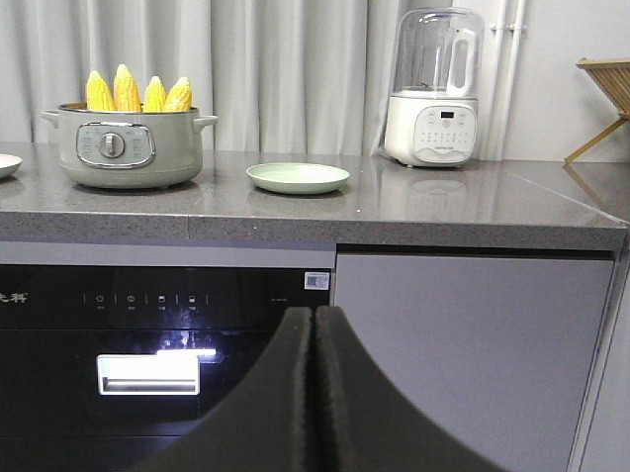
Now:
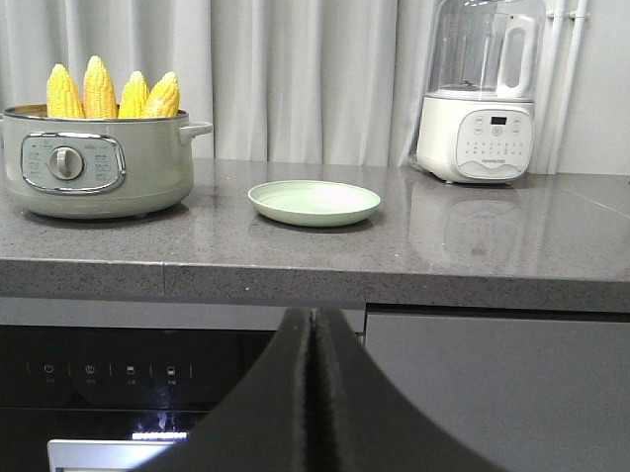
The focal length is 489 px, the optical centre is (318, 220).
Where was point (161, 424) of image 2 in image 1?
[184, 341]
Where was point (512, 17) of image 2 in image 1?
[458, 30]
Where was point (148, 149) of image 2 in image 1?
[171, 135]
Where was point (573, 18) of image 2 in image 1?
[512, 30]
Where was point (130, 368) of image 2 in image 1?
[161, 297]
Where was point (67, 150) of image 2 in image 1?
[113, 135]
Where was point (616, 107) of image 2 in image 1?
[551, 104]
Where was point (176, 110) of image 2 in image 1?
[189, 106]
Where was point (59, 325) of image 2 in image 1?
[110, 263]
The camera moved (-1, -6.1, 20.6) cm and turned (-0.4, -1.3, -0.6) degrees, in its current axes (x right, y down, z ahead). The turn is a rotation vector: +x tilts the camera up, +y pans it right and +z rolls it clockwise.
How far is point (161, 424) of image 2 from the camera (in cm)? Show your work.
Same point in image 1: (184, 341)
Lens distortion: small
With the camera's turn undone = (184, 341) rotated by (0.4, 1.3, 0.6) degrees = (195, 335)
Disparity in y = 335 − 424 = -89 px
Pixels from centre = 335 − 220 = 115 px
Depth = (focal length × move down − pixels from centre × move ahead) ÷ disparity = (489 × (-6.1) − 115 × 20.6) ÷ (-89) = (-2982.9 − 2369) ÷ (-89) = -5351.9 ÷ (-89) = 60.1 cm
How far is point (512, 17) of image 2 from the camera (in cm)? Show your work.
Same point in image 1: (458, 30)
Lens distortion: small
With the camera's turn undone = (458, 30) rotated by (0.4, 1.3, 0.6) degrees = (473, 26)
Disparity in x = 473 − 512 = -39 px
Pixels from centre = 473 − 318 = 155 px
Depth = (focal length × move right − pixels from centre × move ahead) ÷ disparity = (489 × (-1) − 155 × 20.6) ÷ (-39) = (-489 − 3193) ÷ (-39) = -3682 ÷ (-39) = 94.4 cm
